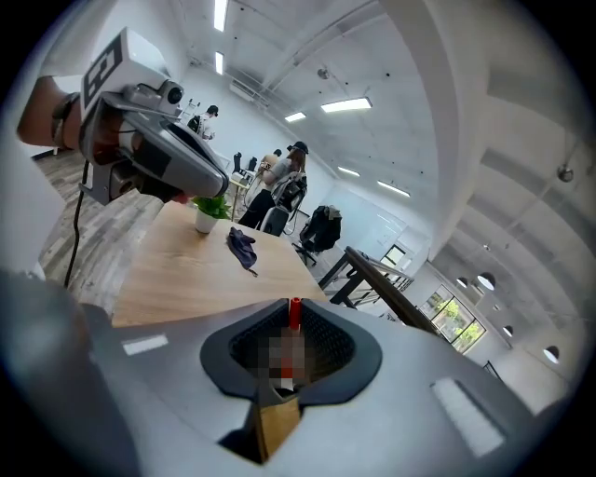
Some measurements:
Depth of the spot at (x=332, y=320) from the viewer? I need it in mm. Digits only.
73

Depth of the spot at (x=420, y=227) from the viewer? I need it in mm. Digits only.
3449

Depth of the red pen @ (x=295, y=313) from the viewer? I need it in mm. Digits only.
102

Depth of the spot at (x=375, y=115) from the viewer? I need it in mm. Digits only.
2302

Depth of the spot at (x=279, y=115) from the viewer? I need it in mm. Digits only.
4120

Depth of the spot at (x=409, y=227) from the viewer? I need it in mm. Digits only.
3737

